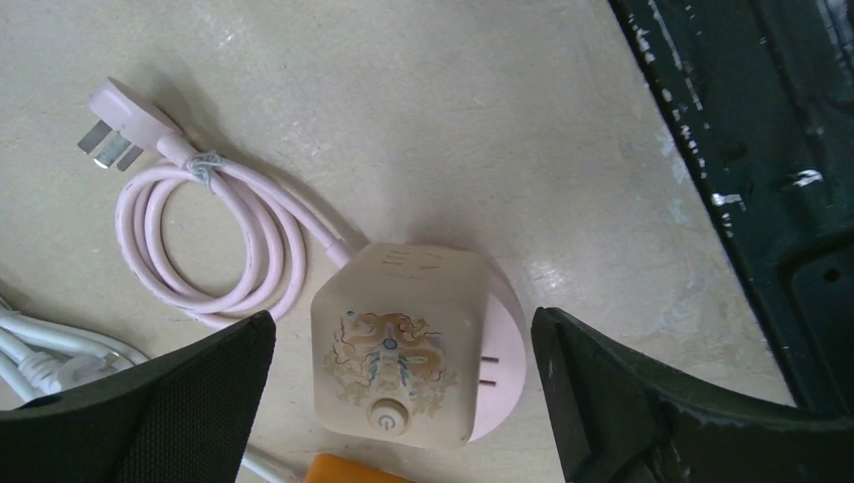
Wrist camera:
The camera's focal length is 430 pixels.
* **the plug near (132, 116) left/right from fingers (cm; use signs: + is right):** -12.2
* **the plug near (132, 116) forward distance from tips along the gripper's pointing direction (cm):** 8.5
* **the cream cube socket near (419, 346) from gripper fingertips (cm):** 1.7
